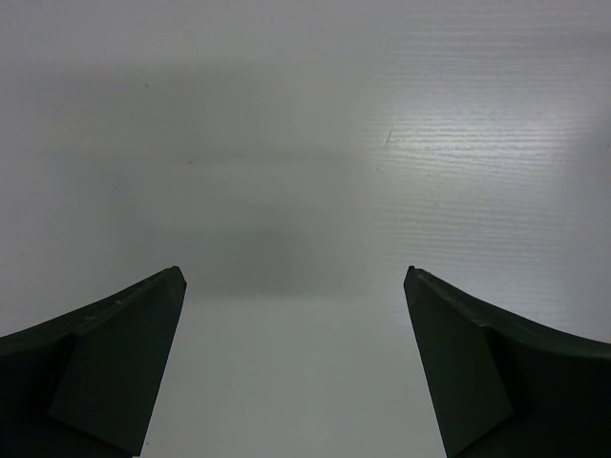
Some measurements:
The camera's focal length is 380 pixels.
- Given pixel (310, 102) and pixel (136, 427), return the one closer to the camera.
- pixel (136, 427)
- What distance is there between pixel (547, 200) and pixel (50, 212)?
- approx. 325 millimeters
- What is the distance between pixel (175, 155) and pixel (215, 211), measured point to point?
- approx. 43 millimeters
- Along the viewing direction, how far away is pixel (50, 212)?
- approx. 249 millimeters
- What is the true 3D distance from pixel (334, 46) to pixel (310, 102)?
- approx. 34 millimeters
- Compute the depth of pixel (175, 155) in camera coordinates.
- approx. 236 millimeters
- Pixel (215, 211) is how far from the camera?
- approx. 244 millimeters
- distance from camera to pixel (334, 46)?
- approx. 217 millimeters
